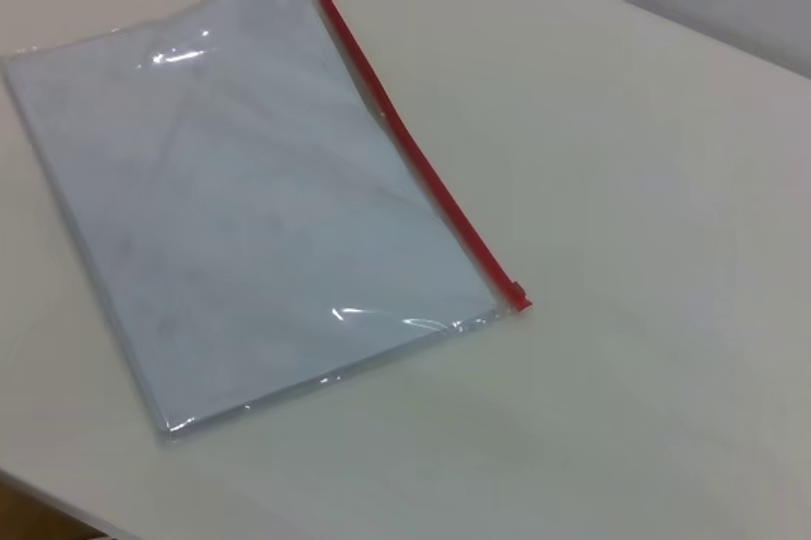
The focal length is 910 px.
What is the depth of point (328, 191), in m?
0.603
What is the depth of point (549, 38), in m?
0.711
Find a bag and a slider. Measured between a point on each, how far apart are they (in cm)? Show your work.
Bag: pixel (253, 226), depth ≈ 58.0 cm
Slider: pixel (515, 294), depth ≈ 58.0 cm
Difference across the image ≈ 17.1 cm
Depth difference = 58.0 - 58.0 = 0.0 cm
Total distance = sqrt(difference across the image^2 + depth difference^2) = sqrt(17.1^2 + 0.0^2) = 17.1 cm
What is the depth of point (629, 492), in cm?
52.1
